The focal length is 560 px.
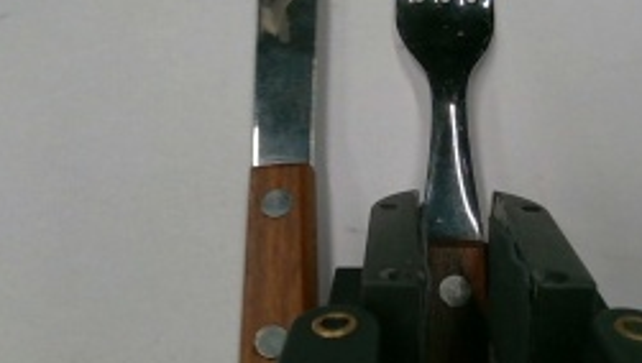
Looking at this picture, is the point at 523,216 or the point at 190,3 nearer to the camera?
the point at 523,216

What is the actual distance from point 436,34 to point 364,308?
74 mm

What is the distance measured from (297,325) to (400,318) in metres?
0.013

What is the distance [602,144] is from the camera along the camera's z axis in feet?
0.369

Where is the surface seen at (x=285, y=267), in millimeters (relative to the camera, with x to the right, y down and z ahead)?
(-6, 16, 104)

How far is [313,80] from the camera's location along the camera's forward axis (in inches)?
4.96

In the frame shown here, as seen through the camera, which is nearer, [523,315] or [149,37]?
[523,315]

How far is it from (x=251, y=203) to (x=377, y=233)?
0.037 metres

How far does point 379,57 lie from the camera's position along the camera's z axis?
0.429 ft

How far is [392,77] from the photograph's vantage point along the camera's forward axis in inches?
5.03

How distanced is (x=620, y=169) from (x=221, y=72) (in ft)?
0.303

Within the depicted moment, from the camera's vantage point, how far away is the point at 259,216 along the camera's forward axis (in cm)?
11.1

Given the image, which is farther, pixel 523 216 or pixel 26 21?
pixel 26 21

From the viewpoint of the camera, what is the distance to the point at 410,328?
0.071 m

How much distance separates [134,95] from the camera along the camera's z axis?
0.449 feet

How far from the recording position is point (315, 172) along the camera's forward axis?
4.72 inches

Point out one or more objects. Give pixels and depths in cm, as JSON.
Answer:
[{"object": "fork", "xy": [446, 83], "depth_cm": 12.0}]

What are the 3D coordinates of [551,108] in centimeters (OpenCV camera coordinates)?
(5.1, -1.6, 11.8)
